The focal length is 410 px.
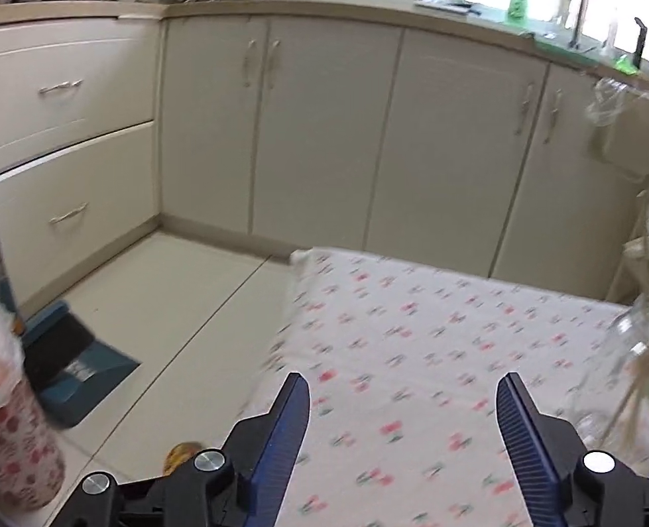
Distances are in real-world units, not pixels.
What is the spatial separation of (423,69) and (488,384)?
0.860m

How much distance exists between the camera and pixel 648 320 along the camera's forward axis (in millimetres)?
192

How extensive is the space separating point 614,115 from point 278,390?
0.896m

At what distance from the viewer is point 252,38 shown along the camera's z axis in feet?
3.333

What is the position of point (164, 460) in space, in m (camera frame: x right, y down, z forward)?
(-0.311, 0.352, 0.653)

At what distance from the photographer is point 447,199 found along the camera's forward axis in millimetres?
1048

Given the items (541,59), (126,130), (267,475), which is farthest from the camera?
(126,130)

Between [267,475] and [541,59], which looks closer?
[267,475]

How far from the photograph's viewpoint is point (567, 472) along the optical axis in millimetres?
65

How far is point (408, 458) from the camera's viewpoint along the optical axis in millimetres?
234

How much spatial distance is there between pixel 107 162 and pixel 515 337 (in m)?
1.147

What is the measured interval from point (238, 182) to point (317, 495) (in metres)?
1.121

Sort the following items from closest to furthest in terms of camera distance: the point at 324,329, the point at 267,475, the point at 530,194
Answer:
1. the point at 267,475
2. the point at 324,329
3. the point at 530,194

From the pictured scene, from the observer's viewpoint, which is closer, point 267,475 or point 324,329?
point 267,475

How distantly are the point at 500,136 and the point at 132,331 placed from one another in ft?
3.437

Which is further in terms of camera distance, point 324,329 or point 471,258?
point 471,258

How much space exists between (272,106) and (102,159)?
52.1 centimetres

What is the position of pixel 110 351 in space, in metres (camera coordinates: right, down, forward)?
(-0.506, 0.194, 0.844)

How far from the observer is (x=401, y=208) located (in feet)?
3.617

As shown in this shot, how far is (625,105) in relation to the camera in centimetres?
66.9

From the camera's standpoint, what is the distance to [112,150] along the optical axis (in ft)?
3.491

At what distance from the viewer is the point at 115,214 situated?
1.162 metres

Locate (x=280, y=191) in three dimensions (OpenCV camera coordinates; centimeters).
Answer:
(-13.5, -21.2, 119.8)
